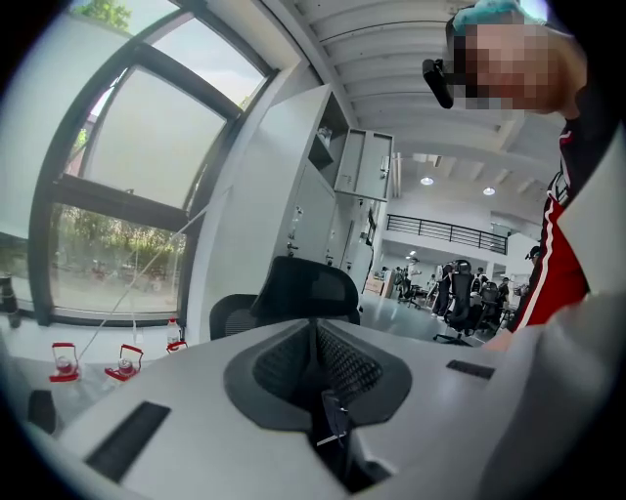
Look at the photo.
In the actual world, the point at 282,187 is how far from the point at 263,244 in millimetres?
They're about 193 millimeters apart.
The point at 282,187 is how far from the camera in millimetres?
It's about 457 millimeters away.
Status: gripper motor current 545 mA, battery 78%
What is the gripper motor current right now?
545 mA
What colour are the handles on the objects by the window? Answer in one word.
Red
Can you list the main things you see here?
I can see a large window, pale cabinets, office chairs, a person in a dark, red and white top, a railing, ceiling lights and some items with red handles.
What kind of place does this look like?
It looks like a bright, open indoor workspace with large windows and a railed upper level.
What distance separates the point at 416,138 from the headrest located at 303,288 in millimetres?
They're about 2178 millimeters apart.
